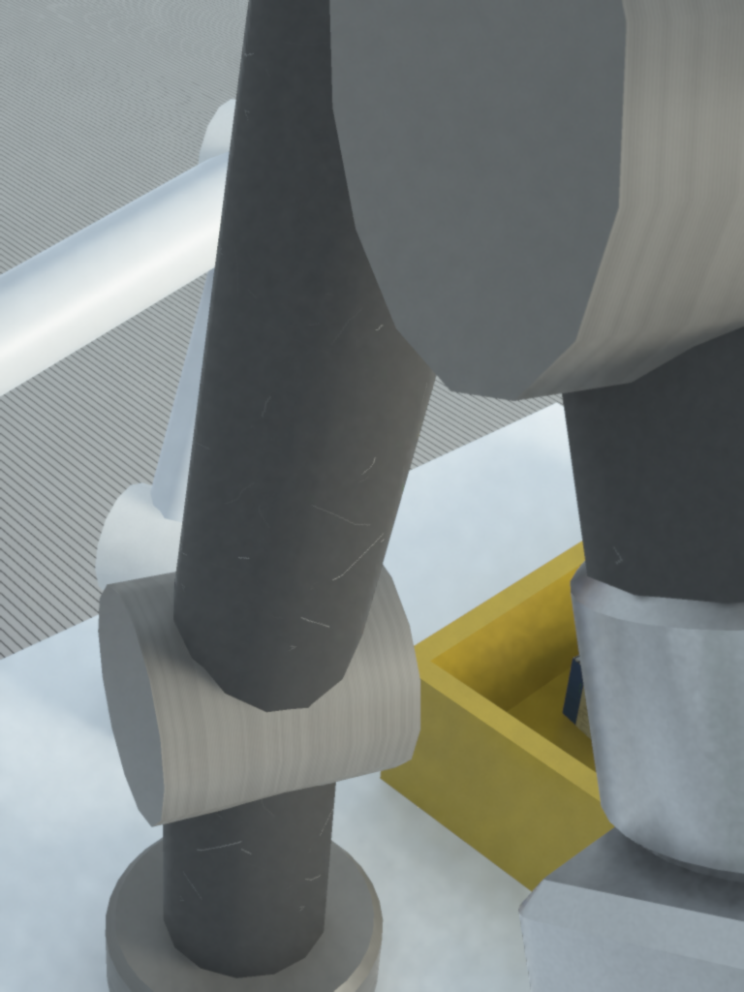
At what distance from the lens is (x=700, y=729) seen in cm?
20.8

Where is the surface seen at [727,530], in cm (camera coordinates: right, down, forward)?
(4.6, 0.4, 20.2)

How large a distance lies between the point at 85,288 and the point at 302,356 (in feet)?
0.87

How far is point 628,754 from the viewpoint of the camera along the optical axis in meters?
0.22

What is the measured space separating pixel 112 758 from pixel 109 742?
0.035ft

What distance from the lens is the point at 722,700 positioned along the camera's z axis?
0.20 metres

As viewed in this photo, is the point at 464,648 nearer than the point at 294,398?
No

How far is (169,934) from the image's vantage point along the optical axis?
621 millimetres

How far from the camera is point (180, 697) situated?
51.1 centimetres

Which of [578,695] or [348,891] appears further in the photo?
[578,695]

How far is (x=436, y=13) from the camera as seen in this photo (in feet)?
0.66

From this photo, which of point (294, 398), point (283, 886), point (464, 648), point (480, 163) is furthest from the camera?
point (464, 648)

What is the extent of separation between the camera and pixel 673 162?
6.69 inches

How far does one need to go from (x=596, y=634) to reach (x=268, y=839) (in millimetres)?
365

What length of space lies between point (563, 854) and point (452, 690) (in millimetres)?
85

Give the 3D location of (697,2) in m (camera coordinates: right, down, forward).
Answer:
(0.034, -0.052, 0.165)

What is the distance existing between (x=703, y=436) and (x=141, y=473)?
2025 millimetres

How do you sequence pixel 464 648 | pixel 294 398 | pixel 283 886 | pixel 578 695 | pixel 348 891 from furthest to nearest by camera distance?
pixel 578 695, pixel 464 648, pixel 348 891, pixel 283 886, pixel 294 398

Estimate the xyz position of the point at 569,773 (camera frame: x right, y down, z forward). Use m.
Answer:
(0.083, 0.116, 0.655)

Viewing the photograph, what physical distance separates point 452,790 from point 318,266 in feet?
1.27

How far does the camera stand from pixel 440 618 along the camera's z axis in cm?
85.4

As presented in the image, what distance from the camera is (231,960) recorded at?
0.60 metres
